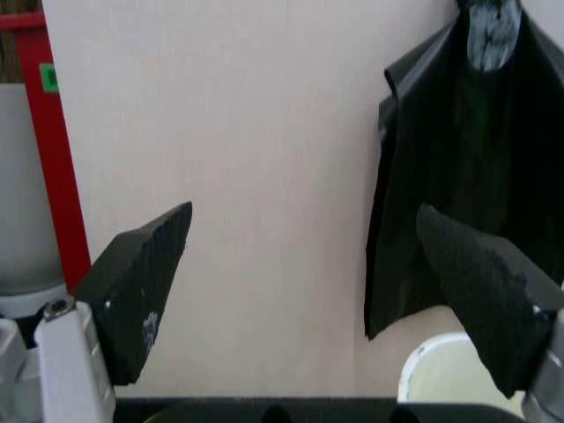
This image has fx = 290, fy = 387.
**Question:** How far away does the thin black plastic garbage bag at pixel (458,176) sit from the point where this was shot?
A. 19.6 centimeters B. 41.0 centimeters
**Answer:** B

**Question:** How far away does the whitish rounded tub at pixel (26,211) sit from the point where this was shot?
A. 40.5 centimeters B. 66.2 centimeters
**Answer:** B

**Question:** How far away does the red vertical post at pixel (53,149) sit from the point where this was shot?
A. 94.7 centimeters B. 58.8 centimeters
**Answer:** B

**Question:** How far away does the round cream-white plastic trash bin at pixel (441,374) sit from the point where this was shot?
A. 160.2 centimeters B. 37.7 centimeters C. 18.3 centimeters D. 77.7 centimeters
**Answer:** B

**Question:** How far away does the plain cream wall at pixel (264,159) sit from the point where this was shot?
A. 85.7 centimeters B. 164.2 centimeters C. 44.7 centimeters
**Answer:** C

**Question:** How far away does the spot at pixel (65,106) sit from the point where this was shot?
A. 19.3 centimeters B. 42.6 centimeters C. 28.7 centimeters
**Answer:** B

